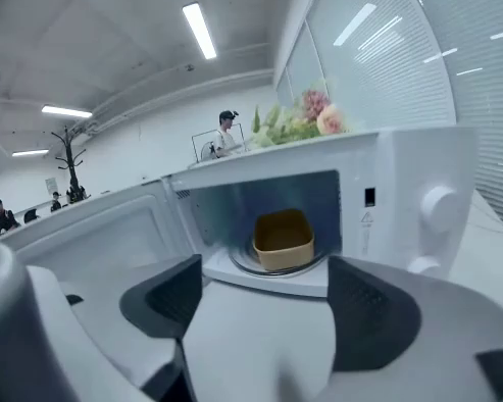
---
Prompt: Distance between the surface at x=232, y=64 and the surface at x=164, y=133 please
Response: about 8.5 feet

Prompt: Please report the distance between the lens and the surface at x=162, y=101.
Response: about 10.8 feet

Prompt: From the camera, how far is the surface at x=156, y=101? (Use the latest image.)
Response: about 10.5 feet

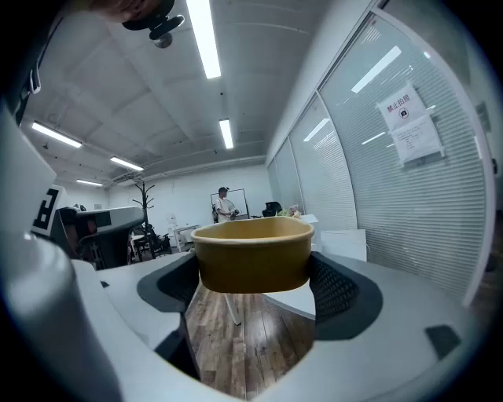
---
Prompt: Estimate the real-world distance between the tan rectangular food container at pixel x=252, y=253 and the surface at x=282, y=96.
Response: about 9.5 feet

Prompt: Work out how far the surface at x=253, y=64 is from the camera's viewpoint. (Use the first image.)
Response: about 9.8 feet

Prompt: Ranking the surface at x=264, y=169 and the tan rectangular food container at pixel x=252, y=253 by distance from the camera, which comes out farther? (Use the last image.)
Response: the surface at x=264, y=169

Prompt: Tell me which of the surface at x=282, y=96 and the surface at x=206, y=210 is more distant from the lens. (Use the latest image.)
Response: the surface at x=206, y=210

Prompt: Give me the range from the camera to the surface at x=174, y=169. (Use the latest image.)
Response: about 14.5 feet

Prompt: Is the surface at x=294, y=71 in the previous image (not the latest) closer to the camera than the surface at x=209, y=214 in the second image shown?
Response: yep

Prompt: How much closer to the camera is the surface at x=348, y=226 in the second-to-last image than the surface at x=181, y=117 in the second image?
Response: 8.5 feet

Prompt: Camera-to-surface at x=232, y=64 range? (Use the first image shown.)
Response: about 9.9 feet

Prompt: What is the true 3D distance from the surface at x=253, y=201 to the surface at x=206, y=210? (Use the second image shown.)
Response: about 6.2 feet

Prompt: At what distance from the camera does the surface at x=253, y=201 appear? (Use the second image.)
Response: about 15.4 feet

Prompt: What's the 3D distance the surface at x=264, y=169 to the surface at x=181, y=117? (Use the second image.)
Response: about 11.5 feet

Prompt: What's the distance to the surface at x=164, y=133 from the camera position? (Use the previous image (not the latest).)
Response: about 12.4 feet

